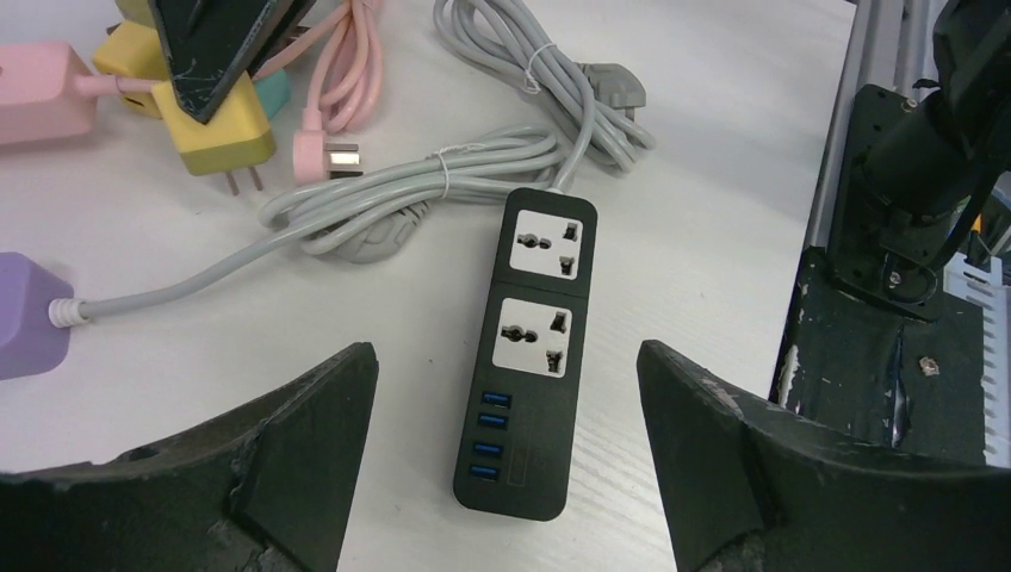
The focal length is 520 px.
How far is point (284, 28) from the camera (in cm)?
25.6
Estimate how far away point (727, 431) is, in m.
0.088
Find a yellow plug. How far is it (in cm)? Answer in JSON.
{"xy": [222, 145], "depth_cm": 25.0}
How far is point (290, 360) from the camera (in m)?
0.256
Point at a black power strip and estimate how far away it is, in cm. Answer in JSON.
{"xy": [510, 482], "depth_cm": 21.4}
